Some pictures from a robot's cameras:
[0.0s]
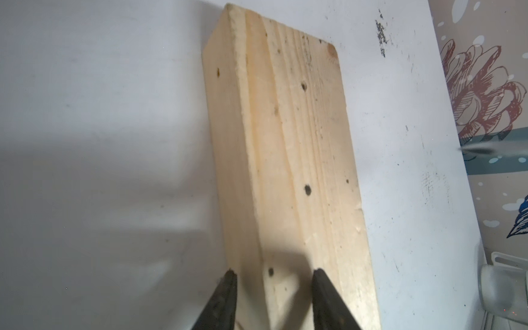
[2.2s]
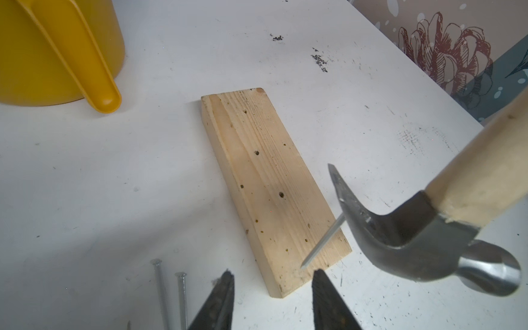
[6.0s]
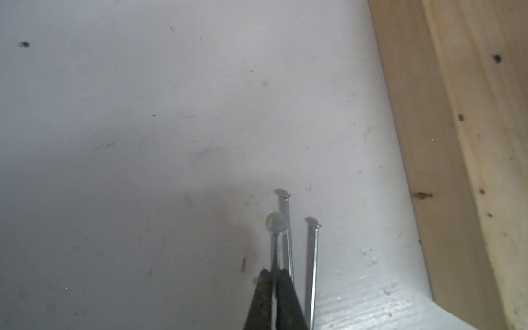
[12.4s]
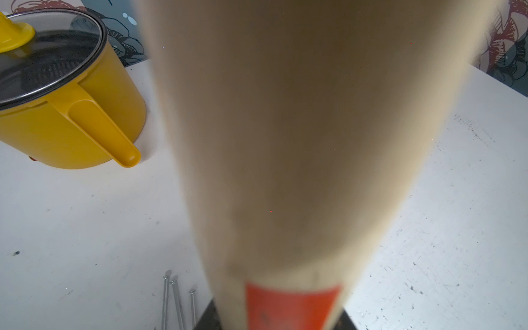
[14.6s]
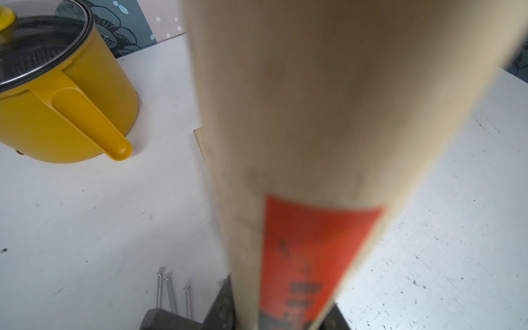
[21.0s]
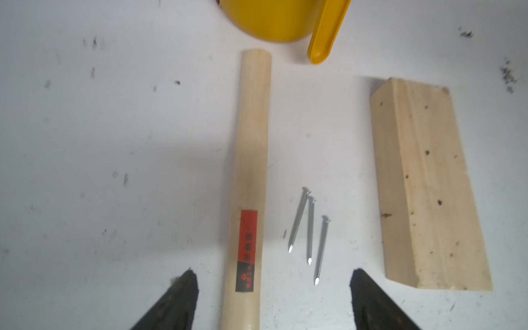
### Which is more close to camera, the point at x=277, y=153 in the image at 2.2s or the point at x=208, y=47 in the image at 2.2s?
point at x=277, y=153 in the image at 2.2s

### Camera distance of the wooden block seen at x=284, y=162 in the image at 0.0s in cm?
9.3

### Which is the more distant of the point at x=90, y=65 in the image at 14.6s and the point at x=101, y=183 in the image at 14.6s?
point at x=101, y=183 in the image at 14.6s

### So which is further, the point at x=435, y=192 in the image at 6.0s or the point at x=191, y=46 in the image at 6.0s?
point at x=191, y=46 in the image at 6.0s

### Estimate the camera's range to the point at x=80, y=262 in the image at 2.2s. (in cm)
17.1

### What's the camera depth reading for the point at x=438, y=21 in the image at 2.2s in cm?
47.4

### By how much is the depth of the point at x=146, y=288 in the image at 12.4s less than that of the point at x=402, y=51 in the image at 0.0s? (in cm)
7.4

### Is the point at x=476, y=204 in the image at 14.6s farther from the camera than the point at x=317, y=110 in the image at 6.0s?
yes

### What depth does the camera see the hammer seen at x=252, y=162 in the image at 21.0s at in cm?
19.8

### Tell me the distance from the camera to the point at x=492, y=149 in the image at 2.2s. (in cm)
8.0

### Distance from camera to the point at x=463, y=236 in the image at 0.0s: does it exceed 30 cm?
yes

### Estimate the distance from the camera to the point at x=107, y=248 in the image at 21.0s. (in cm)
18.1

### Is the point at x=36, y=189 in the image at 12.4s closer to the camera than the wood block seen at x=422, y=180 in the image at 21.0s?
no

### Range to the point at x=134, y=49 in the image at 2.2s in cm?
29.3

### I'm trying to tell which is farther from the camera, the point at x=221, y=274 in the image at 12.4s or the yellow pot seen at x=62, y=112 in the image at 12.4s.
yellow pot seen at x=62, y=112 in the image at 12.4s

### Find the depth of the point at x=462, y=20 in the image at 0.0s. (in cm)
43.6

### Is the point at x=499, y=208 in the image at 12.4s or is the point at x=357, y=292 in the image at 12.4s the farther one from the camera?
point at x=499, y=208 in the image at 12.4s

